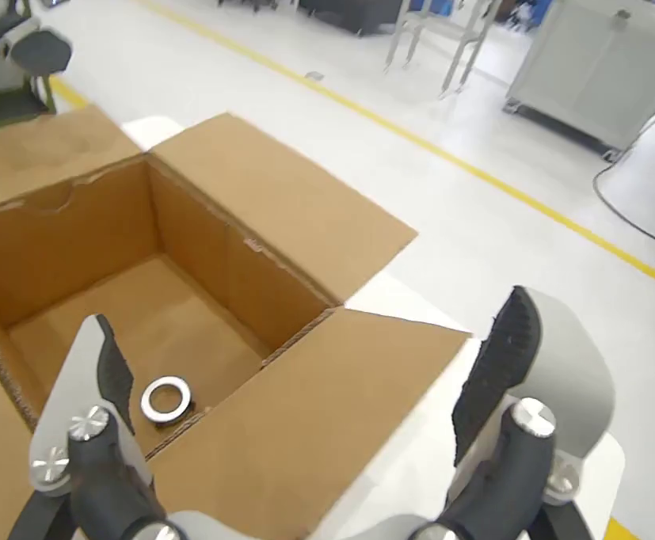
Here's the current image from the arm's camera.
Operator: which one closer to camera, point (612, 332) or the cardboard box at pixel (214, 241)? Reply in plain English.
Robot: The closer one is the cardboard box at pixel (214, 241).
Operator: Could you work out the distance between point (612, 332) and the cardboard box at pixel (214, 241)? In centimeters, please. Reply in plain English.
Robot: Roughly 183.2cm in a straight line.
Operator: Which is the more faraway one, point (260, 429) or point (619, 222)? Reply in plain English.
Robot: It would be point (619, 222).
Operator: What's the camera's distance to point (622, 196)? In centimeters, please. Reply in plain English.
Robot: That's 252.4cm.
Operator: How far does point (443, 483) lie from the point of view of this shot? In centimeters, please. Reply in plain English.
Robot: Around 39.7cm.
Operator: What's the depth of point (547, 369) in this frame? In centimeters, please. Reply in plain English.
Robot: 7.8cm.
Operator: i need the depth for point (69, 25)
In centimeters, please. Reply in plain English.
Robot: Looks like 258.6cm.
